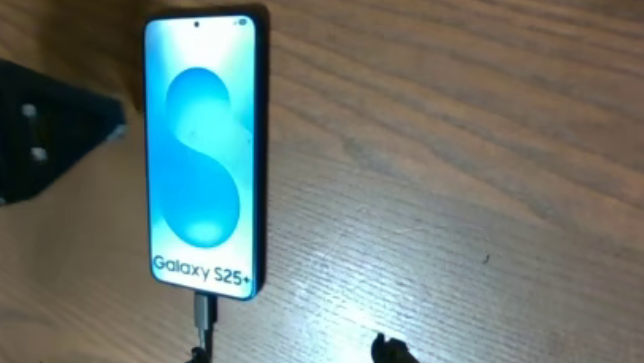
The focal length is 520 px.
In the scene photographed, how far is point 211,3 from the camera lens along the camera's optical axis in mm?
277

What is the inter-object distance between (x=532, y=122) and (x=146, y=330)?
260mm

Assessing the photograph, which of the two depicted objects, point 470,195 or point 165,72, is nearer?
point 470,195

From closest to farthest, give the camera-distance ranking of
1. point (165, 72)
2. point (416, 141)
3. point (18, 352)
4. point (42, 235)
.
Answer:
point (416, 141)
point (165, 72)
point (42, 235)
point (18, 352)

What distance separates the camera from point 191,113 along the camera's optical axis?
0.926 ft

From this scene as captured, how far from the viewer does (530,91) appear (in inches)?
9.12

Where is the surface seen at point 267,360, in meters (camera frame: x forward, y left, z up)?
(0.299, 0.033, -0.106)

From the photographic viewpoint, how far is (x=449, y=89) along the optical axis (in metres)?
0.24

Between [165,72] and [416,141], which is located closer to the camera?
[416,141]

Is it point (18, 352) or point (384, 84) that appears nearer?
point (384, 84)

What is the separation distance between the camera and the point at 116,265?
329mm

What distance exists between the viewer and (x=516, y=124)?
0.24 meters

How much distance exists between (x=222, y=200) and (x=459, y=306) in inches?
5.33

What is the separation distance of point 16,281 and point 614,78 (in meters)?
0.40

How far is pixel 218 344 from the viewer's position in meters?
0.31

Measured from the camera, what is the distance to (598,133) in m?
0.23

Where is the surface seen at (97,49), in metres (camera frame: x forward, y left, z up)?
(0.307, 0.137, 0.081)

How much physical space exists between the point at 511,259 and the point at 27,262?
326 millimetres

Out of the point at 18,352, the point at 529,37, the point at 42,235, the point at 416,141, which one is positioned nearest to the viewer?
the point at 529,37

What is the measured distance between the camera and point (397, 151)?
255 millimetres

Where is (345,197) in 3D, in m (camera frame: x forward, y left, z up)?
(0.267, -0.011, -0.008)

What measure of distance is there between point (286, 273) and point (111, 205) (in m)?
0.13

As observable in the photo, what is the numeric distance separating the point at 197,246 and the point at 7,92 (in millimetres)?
127
